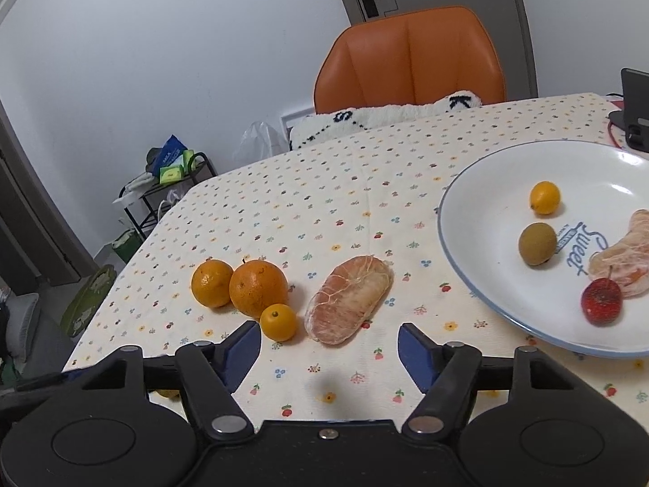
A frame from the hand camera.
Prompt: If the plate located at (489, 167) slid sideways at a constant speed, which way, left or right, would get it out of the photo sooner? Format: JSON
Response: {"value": "right"}

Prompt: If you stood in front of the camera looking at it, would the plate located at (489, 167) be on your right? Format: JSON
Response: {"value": "no"}

